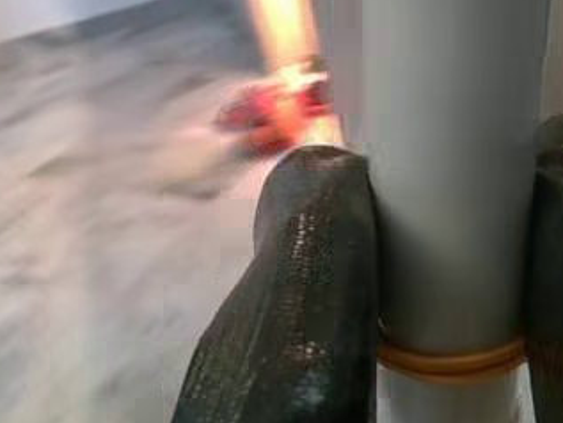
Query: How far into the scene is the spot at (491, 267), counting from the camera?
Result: Somewhere near 83 millimetres.
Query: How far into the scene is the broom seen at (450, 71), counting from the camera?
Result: Somewhere near 71 millimetres.
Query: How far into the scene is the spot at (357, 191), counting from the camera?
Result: Somewhere near 82 millimetres.
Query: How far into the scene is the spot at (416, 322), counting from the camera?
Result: Somewhere near 87 millimetres.
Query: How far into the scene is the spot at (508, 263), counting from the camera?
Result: Somewhere near 83 millimetres.
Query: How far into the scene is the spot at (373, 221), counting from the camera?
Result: Somewhere near 81 millimetres.
